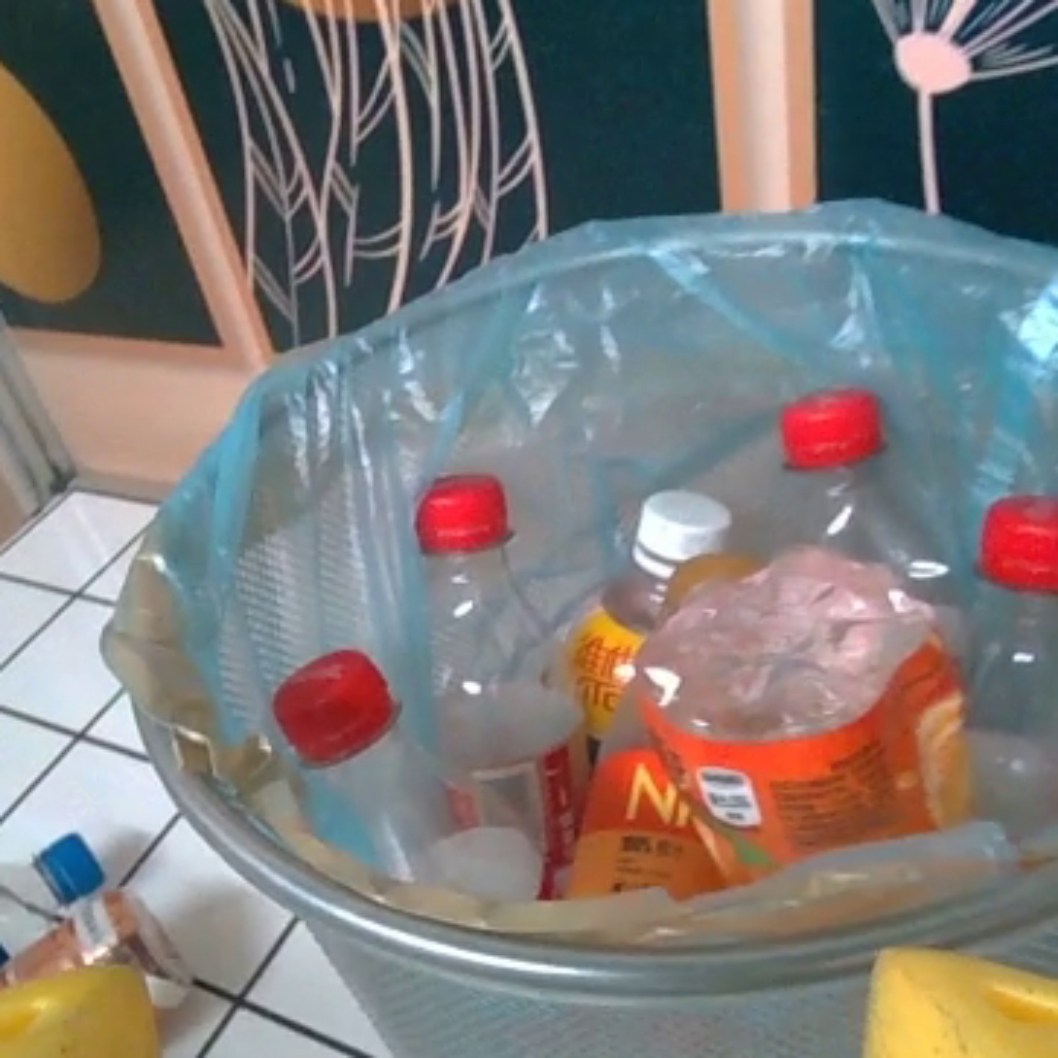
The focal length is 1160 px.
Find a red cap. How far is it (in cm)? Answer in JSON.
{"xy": [336, 706], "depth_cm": 30.2}
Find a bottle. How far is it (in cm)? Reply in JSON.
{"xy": [511, 730], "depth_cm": 36.4}
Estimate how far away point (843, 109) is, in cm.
47.4
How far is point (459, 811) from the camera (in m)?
0.36
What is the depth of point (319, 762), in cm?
30.0
